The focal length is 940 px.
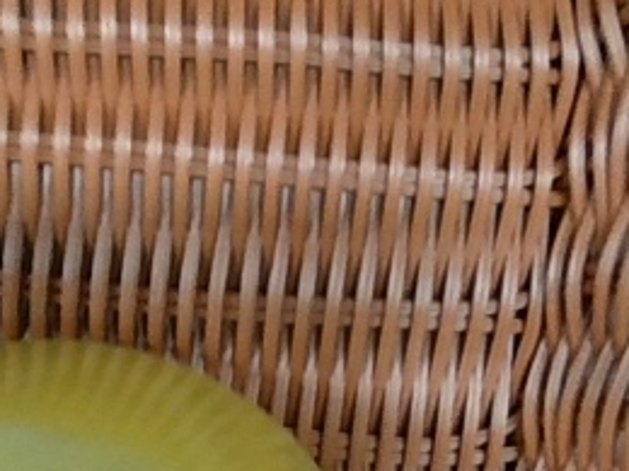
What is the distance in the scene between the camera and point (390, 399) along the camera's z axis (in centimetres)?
17.9

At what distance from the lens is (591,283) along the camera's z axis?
168 mm

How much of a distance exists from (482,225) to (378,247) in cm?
2.0

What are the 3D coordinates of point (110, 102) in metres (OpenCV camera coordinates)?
(-0.037, -0.024, 0.175)

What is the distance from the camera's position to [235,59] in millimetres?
174

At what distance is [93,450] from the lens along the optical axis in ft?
0.361

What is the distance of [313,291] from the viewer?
17.7 centimetres

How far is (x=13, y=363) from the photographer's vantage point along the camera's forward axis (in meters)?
0.134

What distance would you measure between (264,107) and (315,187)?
0.056 feet

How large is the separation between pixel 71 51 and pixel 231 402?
71 mm

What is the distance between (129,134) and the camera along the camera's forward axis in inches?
6.86

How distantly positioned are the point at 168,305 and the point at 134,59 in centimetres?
4.5

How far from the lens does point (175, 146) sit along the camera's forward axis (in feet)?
0.575

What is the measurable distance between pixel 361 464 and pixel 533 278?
4.9 cm

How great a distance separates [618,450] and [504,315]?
3.5 cm

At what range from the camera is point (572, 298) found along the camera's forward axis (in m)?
0.172

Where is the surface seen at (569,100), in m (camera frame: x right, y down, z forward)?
(0.048, -0.025, 0.175)

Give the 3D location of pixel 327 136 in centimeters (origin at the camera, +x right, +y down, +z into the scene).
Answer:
(0.3, -1.8, 17.7)
